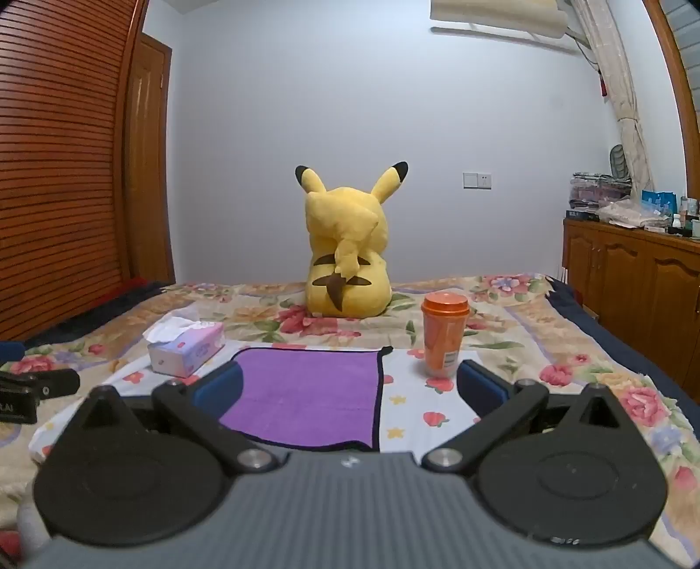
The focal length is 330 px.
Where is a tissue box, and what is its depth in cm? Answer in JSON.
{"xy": [180, 356], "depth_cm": 51.3}
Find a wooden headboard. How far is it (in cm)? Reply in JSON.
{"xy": [83, 251], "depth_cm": 75.6}
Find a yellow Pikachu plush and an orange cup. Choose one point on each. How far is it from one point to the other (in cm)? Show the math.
Yellow Pikachu plush: at (346, 222), depth: about 80.9 cm
Orange cup: at (446, 310), depth: about 49.8 cm
Difference across the image: about 26.0 cm
Depth difference = 80.9 - 49.8 = 31.1 cm
Straight-line distance = sqrt(difference across the image^2 + depth difference^2) = sqrt(26.0^2 + 31.1^2) = 40.5 cm
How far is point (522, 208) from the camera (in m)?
1.707
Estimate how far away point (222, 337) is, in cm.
66.1
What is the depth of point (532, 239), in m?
1.747
